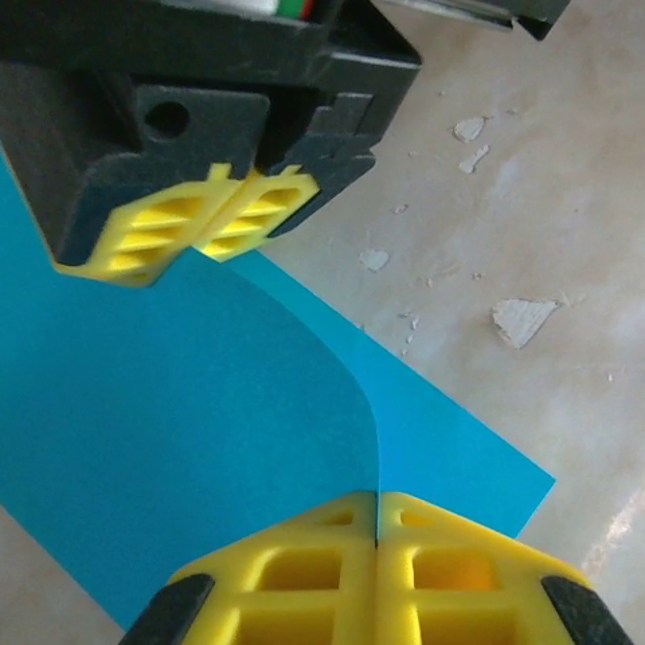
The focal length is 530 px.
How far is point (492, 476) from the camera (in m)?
0.132
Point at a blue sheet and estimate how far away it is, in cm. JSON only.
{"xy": [147, 426], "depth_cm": 13.5}
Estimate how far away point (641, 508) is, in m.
0.130
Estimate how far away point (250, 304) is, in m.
0.125
